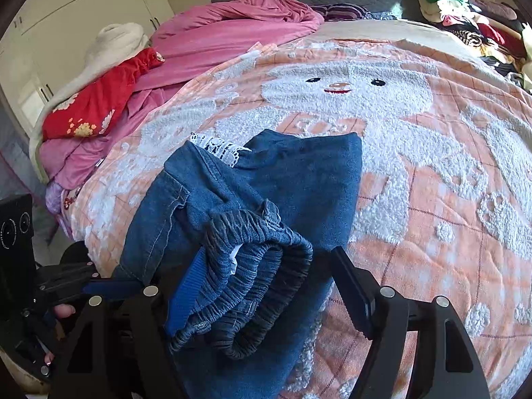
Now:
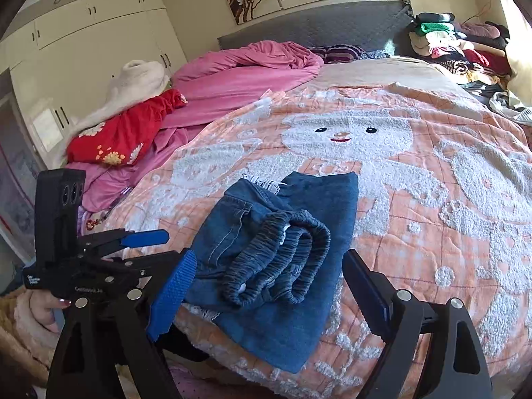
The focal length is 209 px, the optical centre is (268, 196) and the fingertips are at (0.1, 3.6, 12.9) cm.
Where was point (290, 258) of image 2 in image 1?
[241, 294]
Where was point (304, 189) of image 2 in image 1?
[276, 159]
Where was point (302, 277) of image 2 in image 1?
[257, 317]
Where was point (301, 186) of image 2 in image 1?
[273, 153]
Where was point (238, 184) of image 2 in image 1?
[182, 150]
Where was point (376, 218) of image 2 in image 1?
[387, 210]
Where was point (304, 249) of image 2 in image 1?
[267, 266]
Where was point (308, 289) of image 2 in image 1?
[264, 338]
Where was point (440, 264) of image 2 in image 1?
[475, 298]
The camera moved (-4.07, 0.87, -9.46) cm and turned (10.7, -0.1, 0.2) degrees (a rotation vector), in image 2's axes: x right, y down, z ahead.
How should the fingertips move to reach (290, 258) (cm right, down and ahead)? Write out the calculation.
Match in image 1: (241, 294)
Lens distortion: small
With the camera's turn undone = (241, 294) rotated by (-10.7, 0.1, -0.2) degrees = (239, 347)
Shift in y = 347 - 258 = 89 px
Pixels from centre = 347 - 196 = 151 px
Depth = (focal length * move down - pixels from centre * move ahead) / shift = (209 * 0.87 - 151 * (-9.46)) / 89 = (181.83 - (-1428.46)) / 89 = 1610.29 / 89 = 18.1 cm
Right of the camera = (x - centre x) * depth / focal length = (290 - 268) * 18.1 / 209 = 1.9 cm
Down from the camera = (y - centre y) * depth / focal length = (258 - 196) * 18.1 / 209 = 5.4 cm
Offset = (right, down, depth) - fingertips = (1.9, 5.4, 18.1) - (0.1, 3.6, 12.9) = (1.8, 1.8, 5.2) cm
Between the fingers? no
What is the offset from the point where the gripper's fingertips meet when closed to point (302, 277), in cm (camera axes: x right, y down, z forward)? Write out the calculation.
Match in image 1: (257, 317)
Lens distortion: significant, but it mostly cancels in the depth
With the camera's turn undone = (257, 317) rotated by (-10.7, 0.1, -0.2) degrees = (256, 376)
Shift in y = 376 - 277 = 99 px
Pixels from centre = 376 - 196 = 180 px
Depth = (focal length * move down - pixels from centre * move ahead) / shift = (209 * 0.87 - 180 * (-9.46)) / 99 = (181.83 - (-1702.8)) / 99 = 1884.63 / 99 = 19.0 cm
Right of the camera ~ 3.2 cm
Down from the camera ~ 7.8 cm
Offset = (right, down, depth) - fingertips = (3.2, 7.8, 19.0) - (0.1, 3.6, 12.9) = (3.1, 4.2, 6.1) cm
Between the fingers? no
